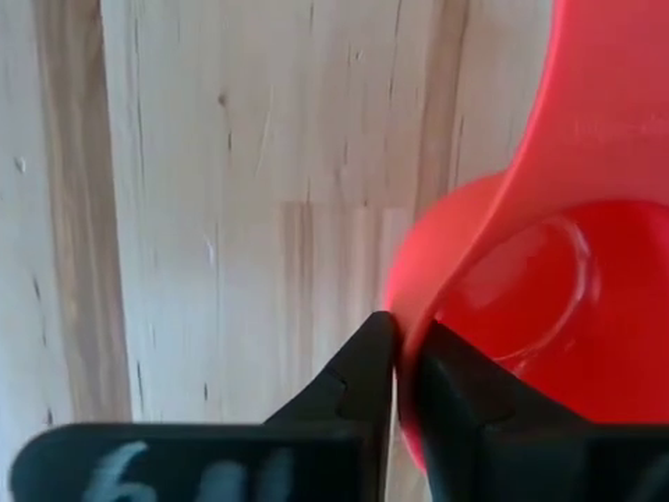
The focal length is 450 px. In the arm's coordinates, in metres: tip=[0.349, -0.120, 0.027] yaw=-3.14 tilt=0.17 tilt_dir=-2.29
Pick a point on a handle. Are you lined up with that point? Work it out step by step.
Handle: pixel (646, 126)
Going straight down, the gripper lands at: (381, 289)
Gap right in the image ≈ 0.036 m
Gap up in the image ≈ 0.047 m
Image right, in the arm's axes = (cos(yaw), sin(yaw)) = (cos(-3.14), sin(-3.14)) = (-1.000, -0.002)
Image up, in the arm's axes = (-sin(yaw), cos(yaw)) = (0.002, -1.000)
Move = gap right · image right + gap up · image up = 0.036 · (-1.000, -0.002) + 0.047 · (0.002, -1.000) = (-0.036, -0.047) m
Goal = tip + move = (0.349, -0.120) + (-0.036, -0.047) = (0.313, -0.167) m
Length of the move = √((-0.036)² + (-0.047)²) = 0.059 m
Lined up (within 0.02 m)? 0.059 ≥ 0.02, so no
